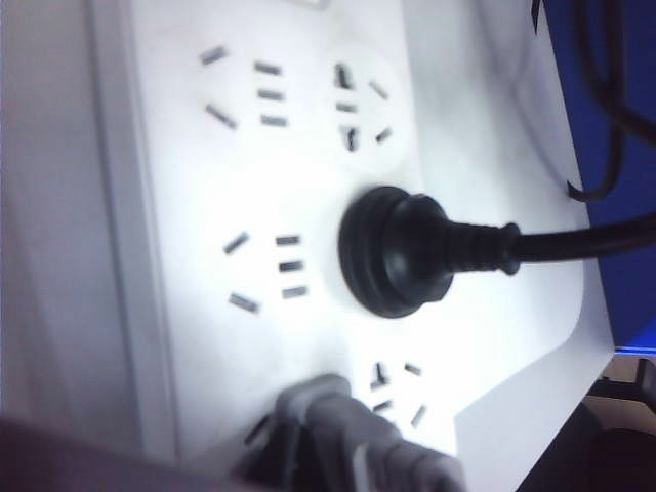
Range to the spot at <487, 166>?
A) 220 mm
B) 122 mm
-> A
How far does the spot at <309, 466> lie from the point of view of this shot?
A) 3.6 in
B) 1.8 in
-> A
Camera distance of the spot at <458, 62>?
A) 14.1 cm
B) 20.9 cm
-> B
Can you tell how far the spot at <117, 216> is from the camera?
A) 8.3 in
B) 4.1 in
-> B
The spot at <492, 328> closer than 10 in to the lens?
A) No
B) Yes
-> B
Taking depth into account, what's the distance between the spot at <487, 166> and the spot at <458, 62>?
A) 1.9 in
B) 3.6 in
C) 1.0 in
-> A
